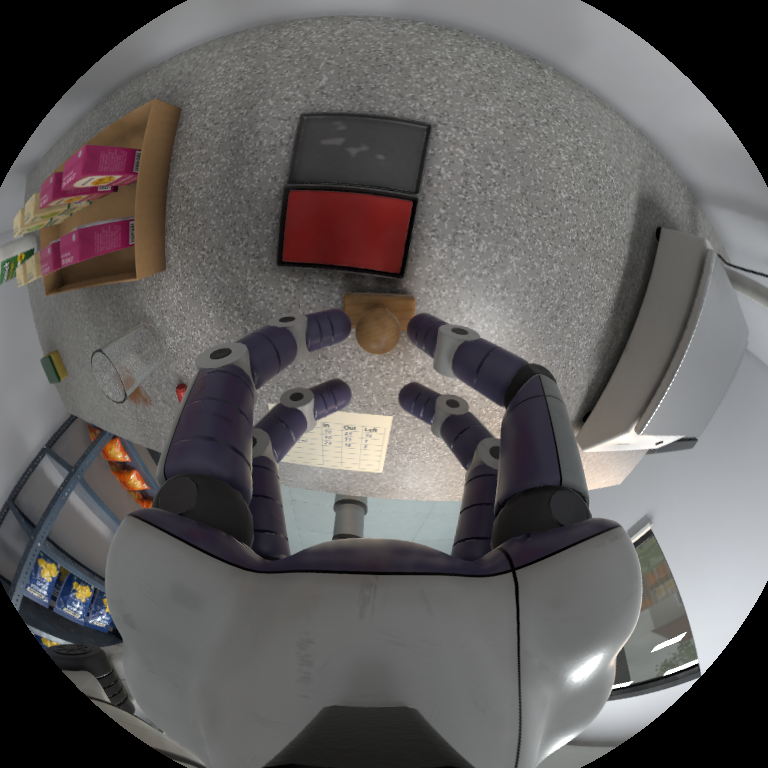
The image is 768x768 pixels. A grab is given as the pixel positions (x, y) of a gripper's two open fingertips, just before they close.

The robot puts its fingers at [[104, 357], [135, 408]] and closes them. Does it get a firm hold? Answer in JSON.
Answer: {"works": false, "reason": "slips"}

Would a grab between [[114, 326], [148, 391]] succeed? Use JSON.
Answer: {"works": true}

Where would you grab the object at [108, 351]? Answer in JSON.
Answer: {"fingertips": [[107, 331], [142, 395]]}

